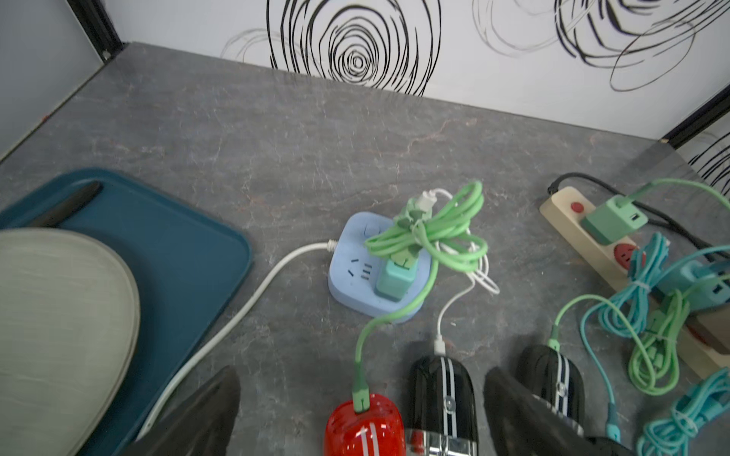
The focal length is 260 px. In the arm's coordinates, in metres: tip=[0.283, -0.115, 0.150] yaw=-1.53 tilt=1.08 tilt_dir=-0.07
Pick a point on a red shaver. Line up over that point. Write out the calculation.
Red shaver: at (363, 428)
Where the gripper would land: (328, 399)
Offset right in the image ≈ 0.018 m
Offset up in the image ≈ -0.017 m
Image right, in the arm's axes = (cos(yaw), sin(yaw)) = (cos(-1.53), sin(-1.53)) = (0.041, -0.999)
Image up, in the arm's axes = (-sin(yaw), cos(yaw)) = (0.999, 0.041)
Move = offset right × image right + offset up × image up = 0.018 × (0.041, -0.999) + (-0.017) × (0.999, 0.041) = (-0.016, -0.019) m
Target = tip + move = (0.283, -0.115) + (-0.016, -0.019) = (0.267, -0.134) m
Distance to move = √((-0.016)² + (-0.019)²) = 0.025 m
Lined up to begin with (within 0.02 m)? 0.025 ≥ 0.02, so no
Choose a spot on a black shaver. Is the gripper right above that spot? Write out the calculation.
Black shaver: at (440, 395)
Where the gripper would land: (328, 399)
Offset right in the image ≈ 0.087 m
Offset up in the image ≈ 0.002 m
Image right, in the arm's axes = (cos(yaw), sin(yaw)) = (cos(-1.53), sin(-1.53)) = (0.041, -0.999)
Image up, in the arm's axes = (-sin(yaw), cos(yaw)) = (0.999, 0.041)
Move = offset right × image right + offset up × image up = 0.087 × (0.041, -0.999) + 0.002 × (0.999, 0.041) = (0.006, -0.087) m
Target = tip + move = (0.283, -0.115) + (0.006, -0.087) = (0.289, -0.202) m
Distance to move = √(0.006² + (-0.087)²) = 0.087 m
Lined up (within 0.02 m)? 0.087 ≥ 0.02, so no
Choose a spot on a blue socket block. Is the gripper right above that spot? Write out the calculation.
Blue socket block: at (348, 252)
Where the gripper would land: (328, 399)
Offset right in the image ≈ 0.009 m
Offset up in the image ≈ 0.117 m
Image right, in the arm's axes = (cos(yaw), sin(yaw)) = (cos(-1.53), sin(-1.53)) = (0.041, -0.999)
Image up, in the arm's axes = (-sin(yaw), cos(yaw)) = (0.999, 0.041)
Move = offset right × image right + offset up × image up = 0.009 × (0.041, -0.999) + 0.117 × (0.999, 0.041) = (0.117, -0.004) m
Target = tip + move = (0.283, -0.115) + (0.117, -0.004) = (0.400, -0.119) m
Distance to move = √(0.117² + (-0.004)²) = 0.117 m
Lined up (within 0.02 m)? 0.117 ≥ 0.02, so no
